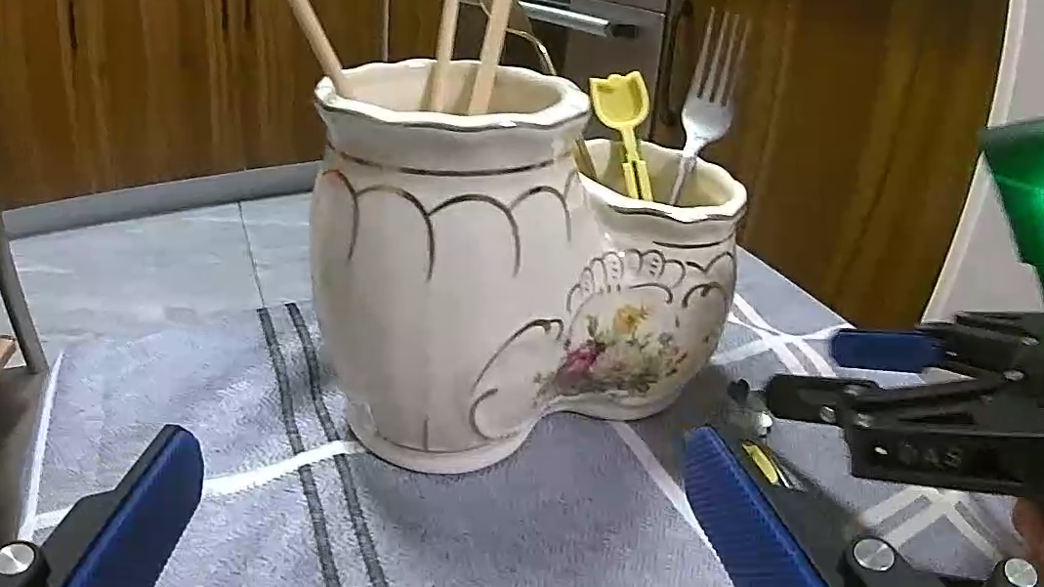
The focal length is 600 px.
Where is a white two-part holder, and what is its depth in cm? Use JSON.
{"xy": [446, 262], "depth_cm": 16.2}
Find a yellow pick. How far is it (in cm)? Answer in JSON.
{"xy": [624, 121], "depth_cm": 25.0}
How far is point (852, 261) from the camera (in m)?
0.452
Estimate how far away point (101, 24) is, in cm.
123.9
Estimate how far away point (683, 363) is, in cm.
21.8
